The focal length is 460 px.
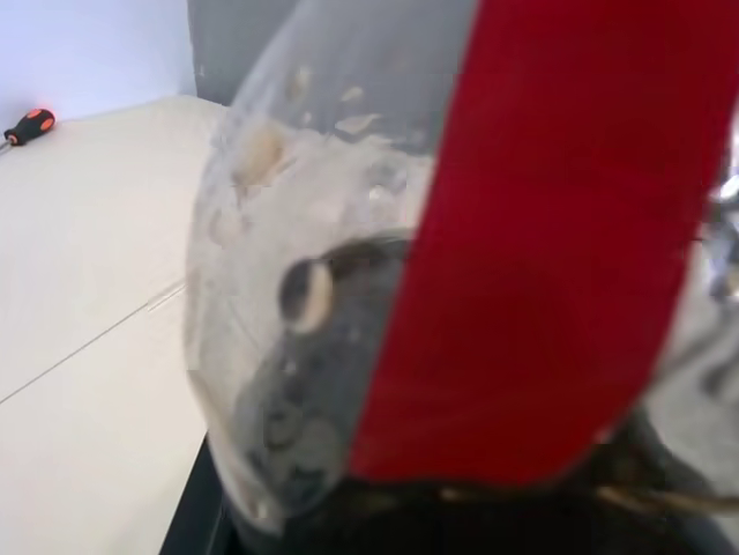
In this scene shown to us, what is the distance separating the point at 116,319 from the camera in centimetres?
30.4

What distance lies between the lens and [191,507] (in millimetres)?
65

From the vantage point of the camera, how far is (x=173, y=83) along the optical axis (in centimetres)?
78.2

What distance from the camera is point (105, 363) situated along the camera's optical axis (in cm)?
27.0

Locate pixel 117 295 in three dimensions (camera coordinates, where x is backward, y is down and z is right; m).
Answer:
(-0.326, 0.012, -0.182)

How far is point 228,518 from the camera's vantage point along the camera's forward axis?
0.068 metres

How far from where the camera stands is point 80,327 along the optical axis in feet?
0.956

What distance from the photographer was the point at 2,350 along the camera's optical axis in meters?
0.268

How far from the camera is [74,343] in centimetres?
27.8

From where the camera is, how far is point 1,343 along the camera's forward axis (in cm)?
27.2
